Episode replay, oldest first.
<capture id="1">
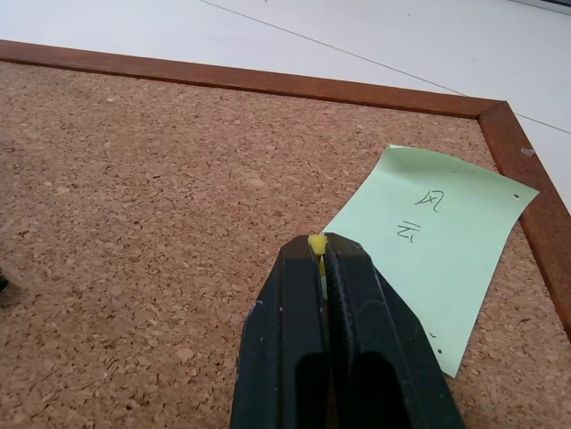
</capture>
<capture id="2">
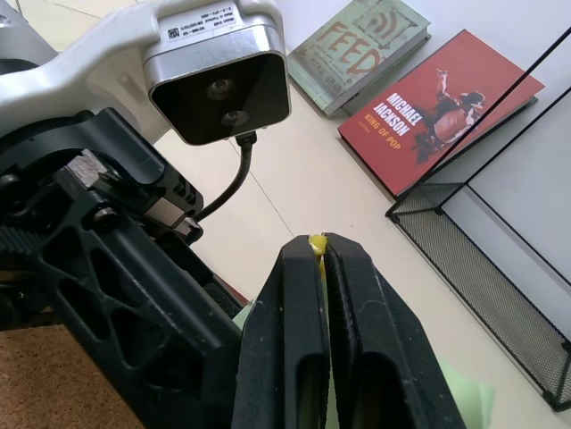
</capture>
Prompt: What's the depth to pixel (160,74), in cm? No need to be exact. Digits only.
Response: 9

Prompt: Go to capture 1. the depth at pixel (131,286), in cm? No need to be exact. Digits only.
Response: 10

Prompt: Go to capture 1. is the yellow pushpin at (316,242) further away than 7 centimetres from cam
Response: yes

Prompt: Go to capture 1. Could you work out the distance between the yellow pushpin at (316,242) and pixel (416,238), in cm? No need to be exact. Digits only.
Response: 4

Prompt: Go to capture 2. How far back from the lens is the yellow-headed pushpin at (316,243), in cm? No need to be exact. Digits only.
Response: 9

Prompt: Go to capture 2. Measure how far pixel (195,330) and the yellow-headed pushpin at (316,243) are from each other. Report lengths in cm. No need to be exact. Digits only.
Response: 4

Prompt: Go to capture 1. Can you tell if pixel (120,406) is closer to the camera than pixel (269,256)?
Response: yes

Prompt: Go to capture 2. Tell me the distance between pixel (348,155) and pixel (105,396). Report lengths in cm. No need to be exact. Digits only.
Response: 50

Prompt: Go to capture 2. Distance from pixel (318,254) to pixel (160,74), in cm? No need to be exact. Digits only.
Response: 6

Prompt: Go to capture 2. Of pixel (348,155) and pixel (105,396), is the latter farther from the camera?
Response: no

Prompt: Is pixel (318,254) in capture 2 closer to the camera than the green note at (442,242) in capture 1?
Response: yes

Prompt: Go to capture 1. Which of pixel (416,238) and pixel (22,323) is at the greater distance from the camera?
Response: pixel (416,238)

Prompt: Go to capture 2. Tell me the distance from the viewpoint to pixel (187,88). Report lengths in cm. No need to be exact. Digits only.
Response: 10

